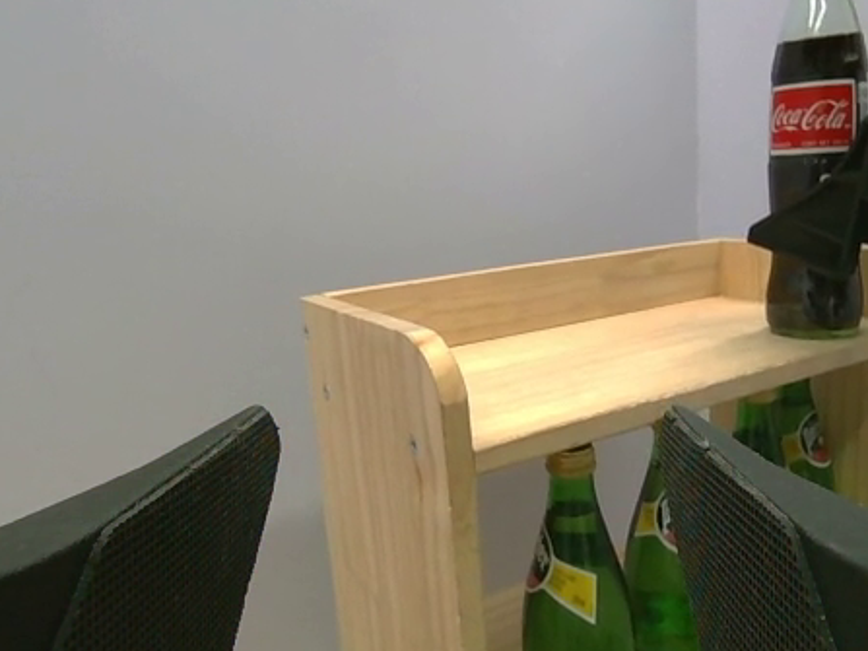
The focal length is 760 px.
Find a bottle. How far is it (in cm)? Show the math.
Location: (575, 616)
Edges: (526, 604), (628, 599)
Size in the image = √((628 − 526)² + (604 − 599)²) = 102 px
Physical size ≈ 6.0 cm
Distance = focal length × physical size ÷ size in the image = 760 × 6.0 ÷ 102 = 44.7 cm
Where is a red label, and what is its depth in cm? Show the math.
Location: (816, 111)
Edges: (813, 82), (813, 152)
Size in the image = 152 − 82 = 70 px
Physical size ≈ 4.3 cm
Distance = focal length × physical size ÷ size in the image = 760 × 4.3 ÷ 70 = 46.7 cm
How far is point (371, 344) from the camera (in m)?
0.41
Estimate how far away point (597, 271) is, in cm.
62.2
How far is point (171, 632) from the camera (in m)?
0.10
